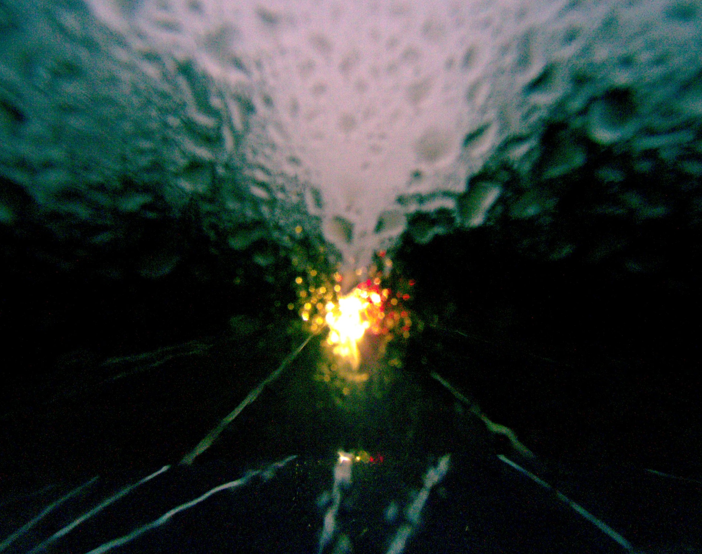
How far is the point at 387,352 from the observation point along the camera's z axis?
9109mm

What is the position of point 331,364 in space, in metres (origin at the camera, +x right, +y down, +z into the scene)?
(-0.51, 2.27, 7.66)

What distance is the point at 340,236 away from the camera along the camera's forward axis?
80.5 meters

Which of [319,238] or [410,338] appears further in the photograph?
[319,238]

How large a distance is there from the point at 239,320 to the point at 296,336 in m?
10.3

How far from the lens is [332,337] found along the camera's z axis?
43.8ft

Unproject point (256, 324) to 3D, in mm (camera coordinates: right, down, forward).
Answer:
(-7931, 3935, 24924)

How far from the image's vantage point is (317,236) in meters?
45.5

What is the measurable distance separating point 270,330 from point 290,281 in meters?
28.4

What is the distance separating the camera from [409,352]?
9249 mm

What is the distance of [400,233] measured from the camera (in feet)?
235

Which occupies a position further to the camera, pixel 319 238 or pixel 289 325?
pixel 319 238

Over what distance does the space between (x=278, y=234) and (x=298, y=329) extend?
578 inches

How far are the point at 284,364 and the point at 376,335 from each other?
254 inches

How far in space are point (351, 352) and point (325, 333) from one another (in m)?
6.04

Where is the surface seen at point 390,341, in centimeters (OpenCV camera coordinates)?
(152, 250, 1152)

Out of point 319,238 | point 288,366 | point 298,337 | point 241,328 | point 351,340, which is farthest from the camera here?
point 319,238

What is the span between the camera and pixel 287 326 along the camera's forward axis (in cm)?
2125

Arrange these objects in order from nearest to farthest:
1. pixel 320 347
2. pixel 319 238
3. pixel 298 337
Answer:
pixel 320 347, pixel 298 337, pixel 319 238

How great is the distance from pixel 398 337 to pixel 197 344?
9184mm

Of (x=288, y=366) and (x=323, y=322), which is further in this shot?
(x=323, y=322)

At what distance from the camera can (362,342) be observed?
11.5 metres

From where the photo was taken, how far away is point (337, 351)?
31.3 feet
